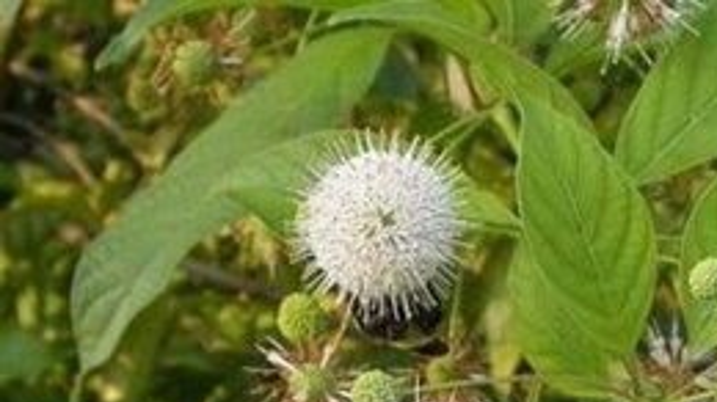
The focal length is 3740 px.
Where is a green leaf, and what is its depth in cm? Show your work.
Location: (197, 172)
Edges: (75, 334), (362, 31)
Span in the image = sqrt((362 - 75)^2 + (334 - 31)^2) = 417 px
Real span: about 6.1 cm
Distance = focal length * real span / span in the image = 3740 * 6.1 / 417 = 54.7 cm
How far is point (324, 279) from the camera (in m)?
0.502
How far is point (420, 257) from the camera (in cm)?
49.6
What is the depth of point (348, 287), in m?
0.498
